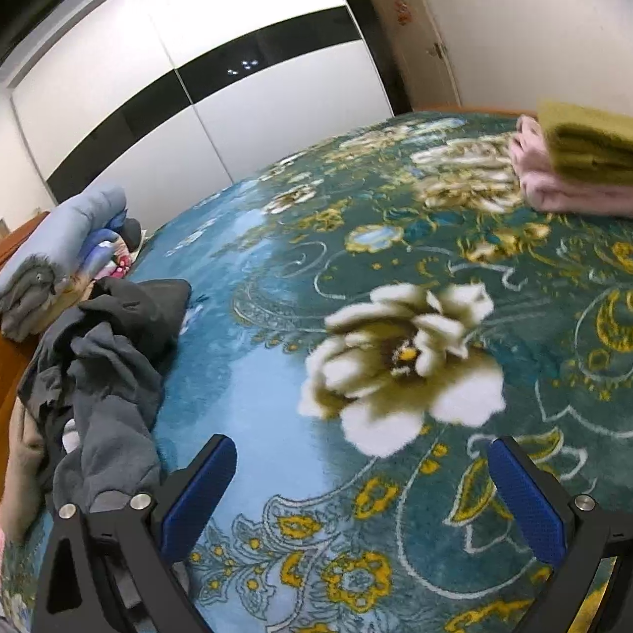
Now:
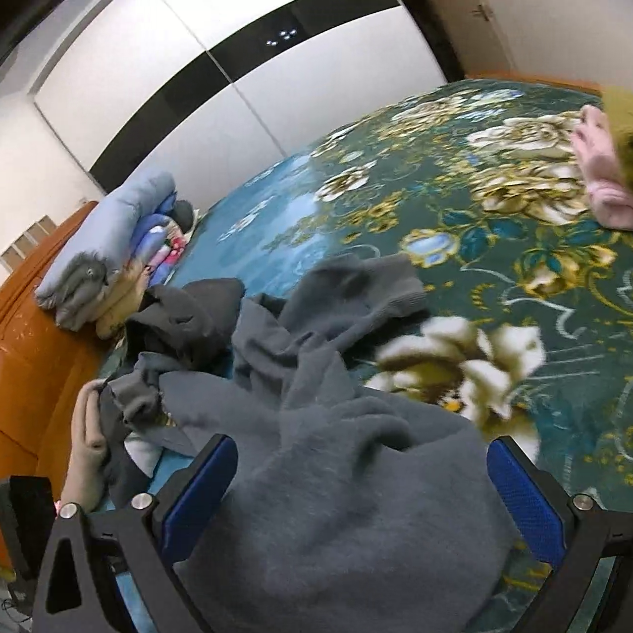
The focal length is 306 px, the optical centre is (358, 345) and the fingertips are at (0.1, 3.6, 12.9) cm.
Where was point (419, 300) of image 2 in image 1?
[367, 277]
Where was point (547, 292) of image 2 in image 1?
[489, 260]
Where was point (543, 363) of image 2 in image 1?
[493, 310]
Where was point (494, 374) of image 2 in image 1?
[447, 324]
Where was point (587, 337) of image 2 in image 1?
[532, 287]
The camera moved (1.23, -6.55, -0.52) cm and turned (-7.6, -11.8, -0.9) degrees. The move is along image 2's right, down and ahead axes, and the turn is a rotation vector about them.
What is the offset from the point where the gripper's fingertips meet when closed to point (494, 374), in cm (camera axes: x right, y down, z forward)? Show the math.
In image 1: (447, 324)
Lens distortion: small
With the camera's turn undone = (447, 324) rotated by (7.6, 11.8, 0.9) degrees = (524, 281)
Parallax in y = 281 - 374 = -93 px
Pixels from centre = 281 - 345 = -64 px
Depth = (focal length * move down - pixels from centre * move ahead) / parallax = (306 * (-6.55) - (-64) * (-0.52)) / (-93) = (-2004.3 - 33.28) / (-93) = -2037.58 / (-93) = 21.9 cm
Right of the camera ~ 10.5 cm
Down from the camera ~ 2.2 cm
Offset = (right, down, depth) - fingertips = (10.5, 2.2, 21.9) - (0.1, 3.6, 12.9) = (10.4, -1.4, 9.0) cm
Would closing now pinch that exact spot? no
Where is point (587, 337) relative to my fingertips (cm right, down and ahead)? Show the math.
In image 1: (532, 287)
Lens distortion: too large to triangulate
Depth ~ 18.3 cm
Right of the camera ~ 17.3 cm
Down from the camera ~ -0.7 cm
Offset = (right, down, depth) - fingertips = (17.3, -0.7, 18.3) - (0.1, 3.6, 12.9) = (17.2, -4.3, 5.4) cm
Would closing now pinch that exact spot? no
